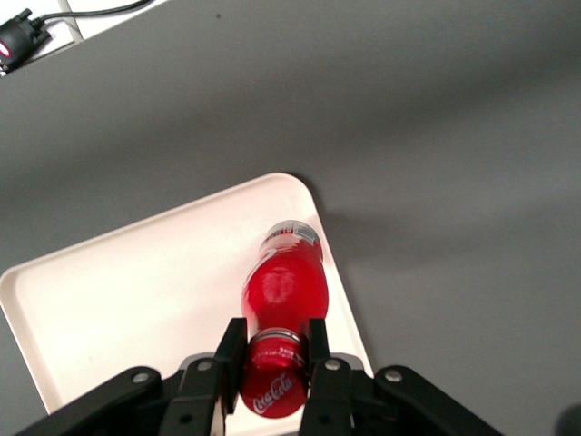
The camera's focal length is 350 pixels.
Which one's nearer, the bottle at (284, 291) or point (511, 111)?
bottle at (284, 291)

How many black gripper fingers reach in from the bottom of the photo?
Two fingers

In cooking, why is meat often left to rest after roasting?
Resting helps the meat keep its juices when it is cut.

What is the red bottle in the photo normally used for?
It is used for holding a drink.

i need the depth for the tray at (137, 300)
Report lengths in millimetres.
370

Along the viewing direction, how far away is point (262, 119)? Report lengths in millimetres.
335

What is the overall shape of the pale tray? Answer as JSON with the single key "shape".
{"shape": "rounded rectangle"}

